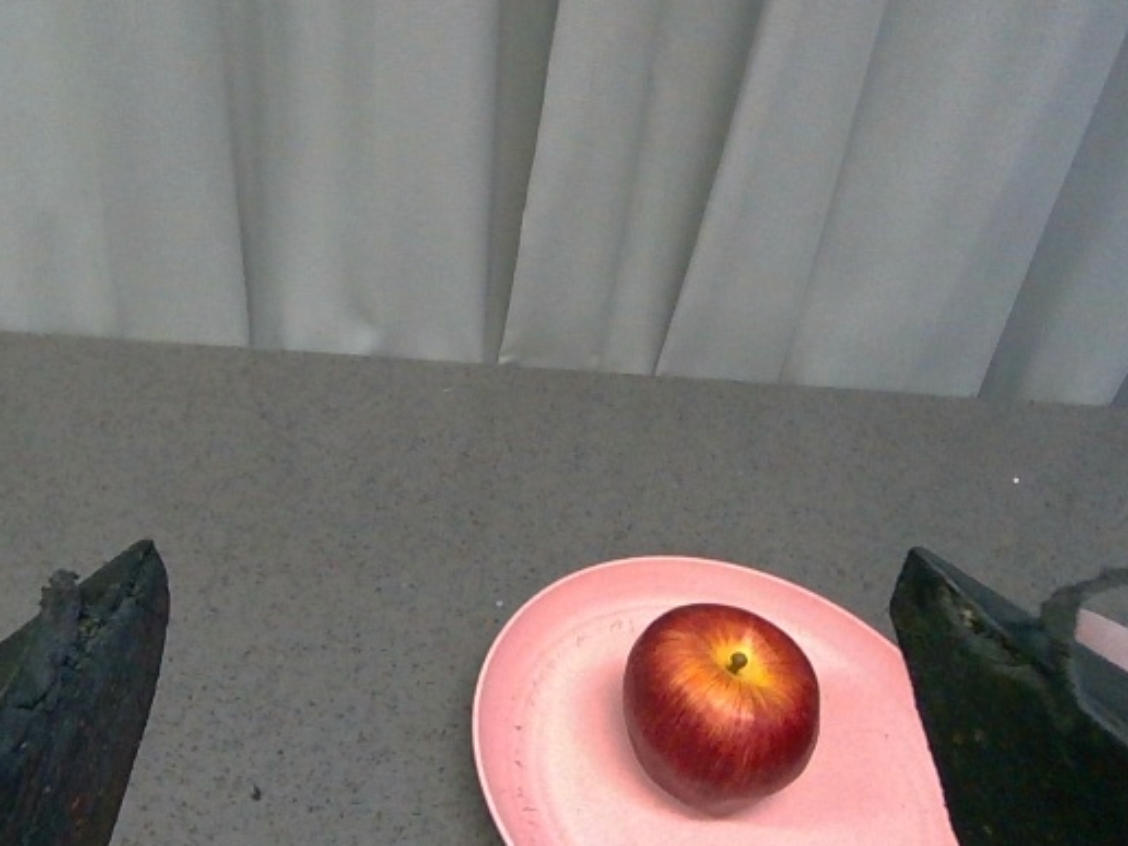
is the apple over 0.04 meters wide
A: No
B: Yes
B: Yes
